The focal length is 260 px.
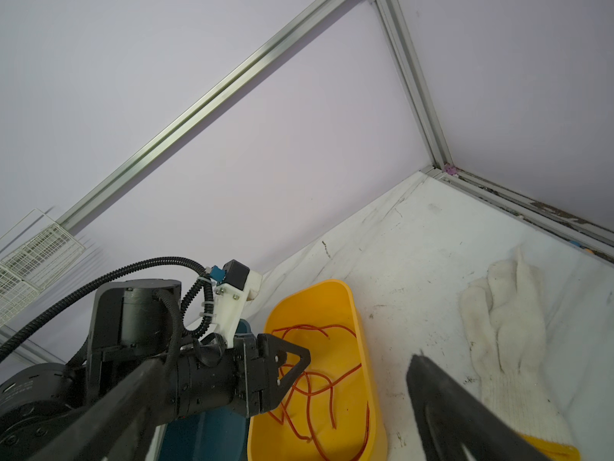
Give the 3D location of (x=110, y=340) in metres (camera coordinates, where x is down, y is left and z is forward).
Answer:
(0.081, 0.155, 0.192)

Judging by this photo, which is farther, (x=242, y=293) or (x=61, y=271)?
(x=61, y=271)

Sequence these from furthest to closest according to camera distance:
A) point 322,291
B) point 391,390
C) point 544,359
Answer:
point 322,291 → point 391,390 → point 544,359

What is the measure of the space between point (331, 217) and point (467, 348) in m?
0.410

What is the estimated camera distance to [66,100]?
0.455m

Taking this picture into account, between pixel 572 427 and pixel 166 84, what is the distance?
701mm

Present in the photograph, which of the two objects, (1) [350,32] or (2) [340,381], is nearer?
(2) [340,381]

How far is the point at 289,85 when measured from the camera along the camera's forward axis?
0.528 metres

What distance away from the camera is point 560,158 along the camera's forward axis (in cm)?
38.5

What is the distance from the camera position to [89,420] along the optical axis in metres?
0.062

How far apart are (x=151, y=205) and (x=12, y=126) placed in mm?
284

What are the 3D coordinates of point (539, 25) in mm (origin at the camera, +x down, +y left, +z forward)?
(-215, -258, 310)

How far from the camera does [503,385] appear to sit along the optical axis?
11.09 inches

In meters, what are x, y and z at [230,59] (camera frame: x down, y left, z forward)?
(-0.314, 0.151, 0.484)

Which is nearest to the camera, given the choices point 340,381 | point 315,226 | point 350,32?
point 340,381

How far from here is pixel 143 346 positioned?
20.1 centimetres

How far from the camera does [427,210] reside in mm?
530

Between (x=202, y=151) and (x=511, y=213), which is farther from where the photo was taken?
(x=202, y=151)

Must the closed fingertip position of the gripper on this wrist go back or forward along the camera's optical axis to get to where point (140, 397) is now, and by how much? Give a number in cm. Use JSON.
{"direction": "back", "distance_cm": 1.7}

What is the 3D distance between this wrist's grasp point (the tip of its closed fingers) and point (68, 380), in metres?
0.212

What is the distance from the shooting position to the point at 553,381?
27.4 centimetres

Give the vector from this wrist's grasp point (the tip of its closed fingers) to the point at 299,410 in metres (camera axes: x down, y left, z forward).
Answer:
(0.192, 0.002, 0.281)

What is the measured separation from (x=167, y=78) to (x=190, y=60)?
0.056 meters

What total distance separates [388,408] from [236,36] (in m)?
0.610

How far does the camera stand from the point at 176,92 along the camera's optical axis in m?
0.488

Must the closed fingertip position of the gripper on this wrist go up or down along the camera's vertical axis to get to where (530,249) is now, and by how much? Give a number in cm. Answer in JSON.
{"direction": "up", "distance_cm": 2.5}

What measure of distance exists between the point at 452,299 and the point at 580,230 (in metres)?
0.195
